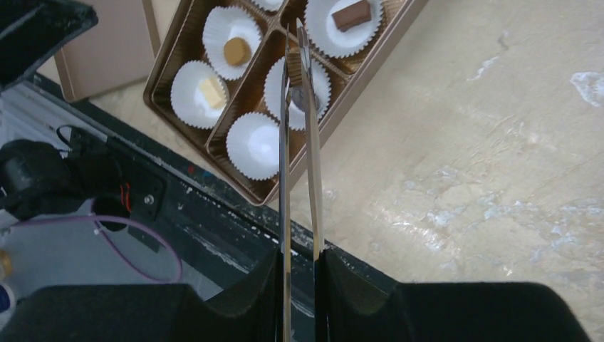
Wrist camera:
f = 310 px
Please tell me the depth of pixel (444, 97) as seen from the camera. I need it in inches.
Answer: I'd say 11.6 inches.
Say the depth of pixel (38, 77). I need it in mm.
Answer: About 516 millimetres from the camera.
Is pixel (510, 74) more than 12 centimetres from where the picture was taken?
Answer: yes
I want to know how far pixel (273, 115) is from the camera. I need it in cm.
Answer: Approximately 33.6 centimetres.
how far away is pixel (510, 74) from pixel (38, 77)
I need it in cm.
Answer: Roughly 68.4 centimetres in a straight line.
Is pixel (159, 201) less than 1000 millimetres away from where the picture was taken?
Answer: yes
